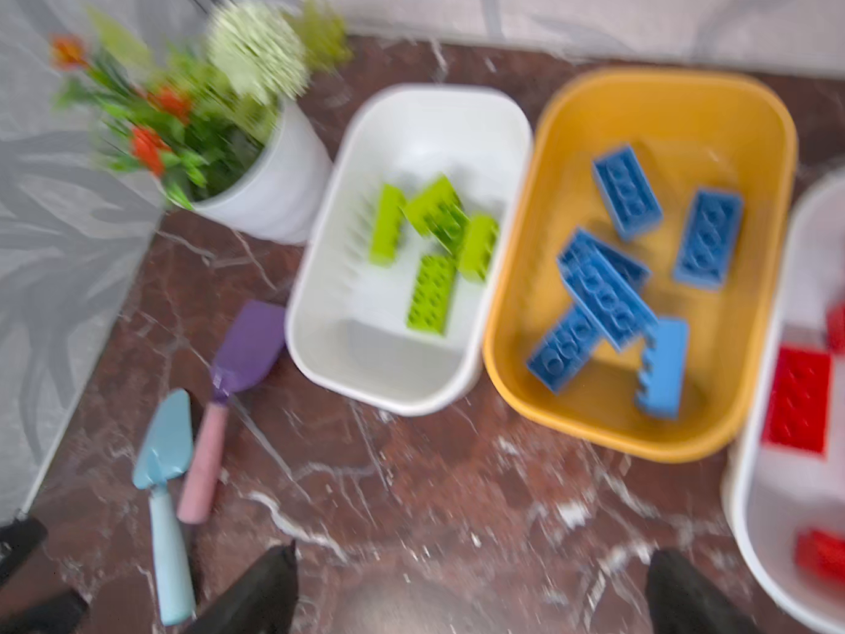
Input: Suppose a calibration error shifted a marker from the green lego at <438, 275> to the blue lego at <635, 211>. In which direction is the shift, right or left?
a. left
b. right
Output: b.
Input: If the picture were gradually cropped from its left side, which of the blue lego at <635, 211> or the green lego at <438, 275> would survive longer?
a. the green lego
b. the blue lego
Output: b.
